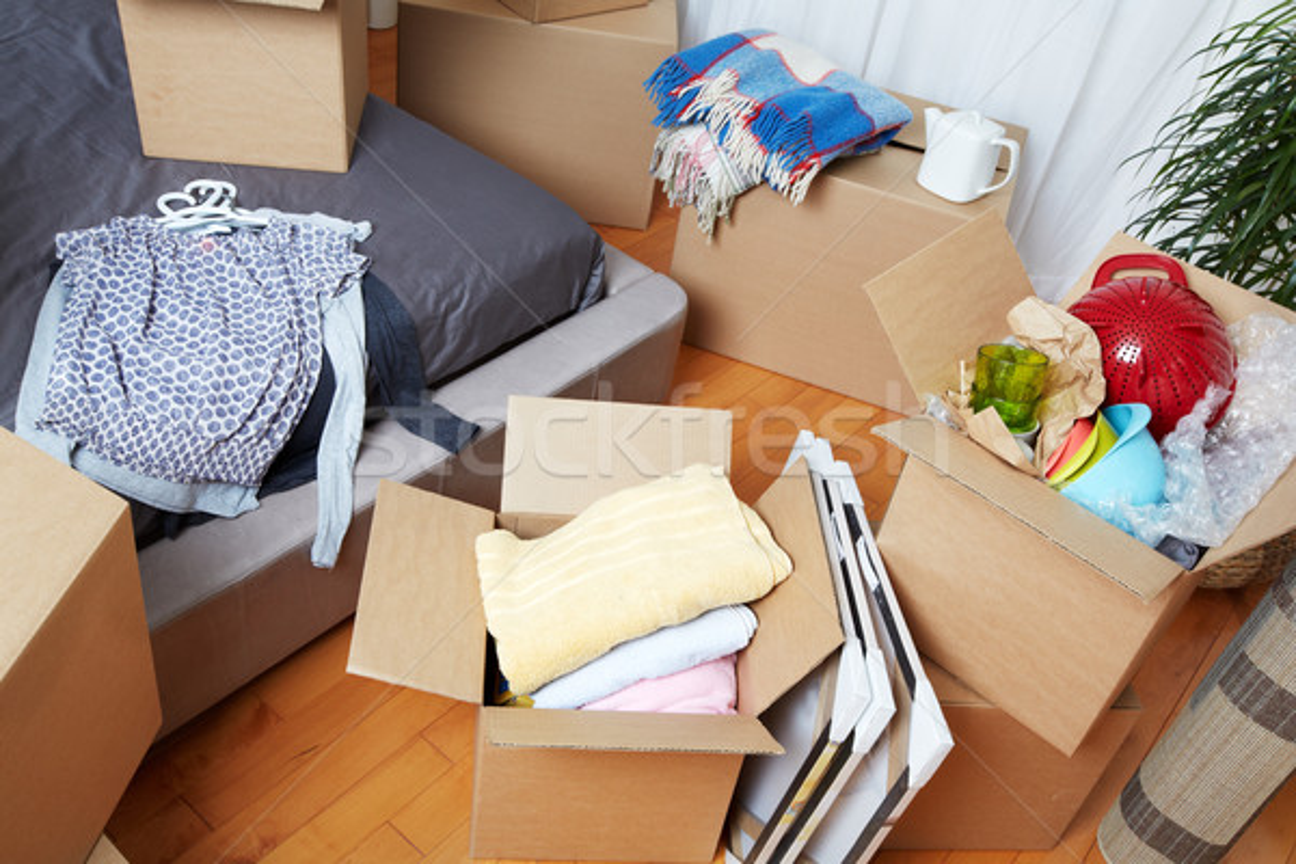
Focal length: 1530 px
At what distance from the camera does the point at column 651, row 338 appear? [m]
2.64 metres

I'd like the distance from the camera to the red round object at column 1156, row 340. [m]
1.92 metres

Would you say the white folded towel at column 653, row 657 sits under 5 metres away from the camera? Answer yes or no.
Yes

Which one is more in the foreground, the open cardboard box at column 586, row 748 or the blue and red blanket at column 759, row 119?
The open cardboard box

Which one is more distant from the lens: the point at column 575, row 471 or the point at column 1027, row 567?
The point at column 575, row 471

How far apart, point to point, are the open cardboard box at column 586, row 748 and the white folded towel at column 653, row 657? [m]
0.20 metres

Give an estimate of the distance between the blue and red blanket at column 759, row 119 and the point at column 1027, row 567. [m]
1.19 metres

